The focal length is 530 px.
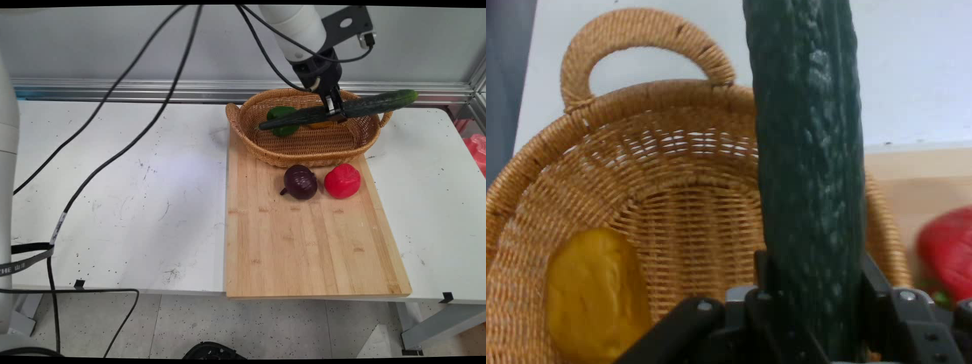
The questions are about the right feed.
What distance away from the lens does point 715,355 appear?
131 millimetres

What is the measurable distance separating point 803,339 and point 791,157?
1.89 inches

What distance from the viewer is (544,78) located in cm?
44.2

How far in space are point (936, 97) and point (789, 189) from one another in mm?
275

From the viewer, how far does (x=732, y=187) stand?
0.37m

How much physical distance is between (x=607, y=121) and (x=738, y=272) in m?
0.13

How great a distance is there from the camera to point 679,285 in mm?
355

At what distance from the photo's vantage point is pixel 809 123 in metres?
0.14

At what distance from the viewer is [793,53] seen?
13.3cm

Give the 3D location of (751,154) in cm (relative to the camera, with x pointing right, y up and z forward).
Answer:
(1.5, 1.9, 35.9)

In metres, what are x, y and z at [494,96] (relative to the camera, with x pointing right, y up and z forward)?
(-0.199, 0.073, 0.453)

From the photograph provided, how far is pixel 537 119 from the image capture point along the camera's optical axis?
0.43 meters

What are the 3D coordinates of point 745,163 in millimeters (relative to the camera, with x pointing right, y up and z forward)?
(11, 13, 363)

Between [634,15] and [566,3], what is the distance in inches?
7.46

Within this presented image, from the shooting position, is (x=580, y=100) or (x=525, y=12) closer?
(x=580, y=100)

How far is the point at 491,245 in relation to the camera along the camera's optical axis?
33.6cm

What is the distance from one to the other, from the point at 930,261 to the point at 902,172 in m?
0.09

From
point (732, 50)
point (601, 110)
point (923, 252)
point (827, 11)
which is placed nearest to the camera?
point (827, 11)

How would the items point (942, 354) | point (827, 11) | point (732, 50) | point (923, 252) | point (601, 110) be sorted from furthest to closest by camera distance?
point (732, 50) > point (601, 110) > point (923, 252) > point (827, 11) > point (942, 354)

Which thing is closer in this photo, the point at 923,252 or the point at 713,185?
the point at 923,252

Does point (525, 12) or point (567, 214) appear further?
point (525, 12)

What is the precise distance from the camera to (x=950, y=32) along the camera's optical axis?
38.7 cm

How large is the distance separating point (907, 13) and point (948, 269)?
21.0 centimetres
